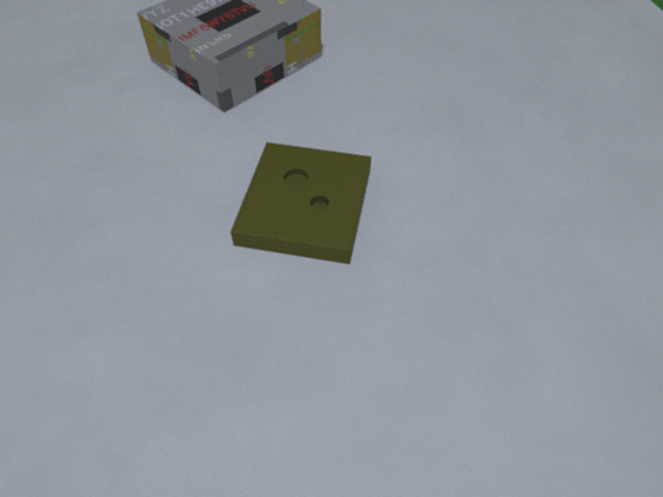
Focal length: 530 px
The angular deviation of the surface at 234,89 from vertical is 0°.
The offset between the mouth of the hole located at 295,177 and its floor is 0.004 m.
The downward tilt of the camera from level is 52°.
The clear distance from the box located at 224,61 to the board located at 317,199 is 0.047 m.
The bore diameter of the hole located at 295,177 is 0.012 m.
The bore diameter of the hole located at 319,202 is 0.009 m.
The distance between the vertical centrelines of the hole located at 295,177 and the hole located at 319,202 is 0.021 m.
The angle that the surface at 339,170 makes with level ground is 0°.
